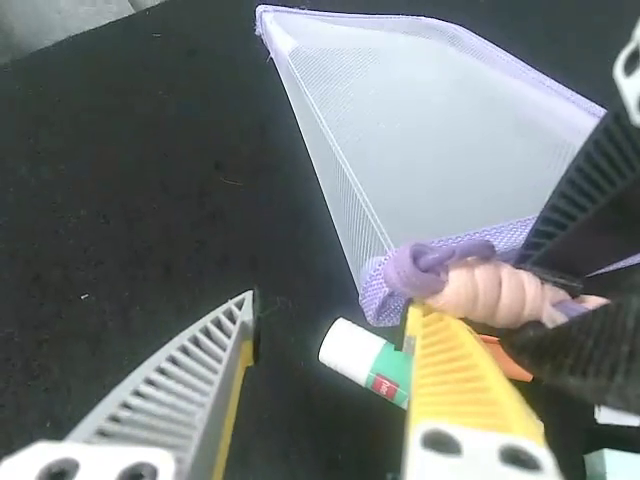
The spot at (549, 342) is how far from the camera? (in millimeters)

It's roughly 106 millimeters from the lens.

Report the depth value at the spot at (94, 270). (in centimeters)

I'd estimate 26.2 centimeters.

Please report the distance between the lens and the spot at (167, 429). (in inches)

Around 3.2 inches.

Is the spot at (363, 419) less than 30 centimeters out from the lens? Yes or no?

Yes

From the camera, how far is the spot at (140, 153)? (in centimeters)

It's 31.9 centimeters away.

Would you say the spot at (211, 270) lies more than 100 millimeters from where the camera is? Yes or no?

Yes

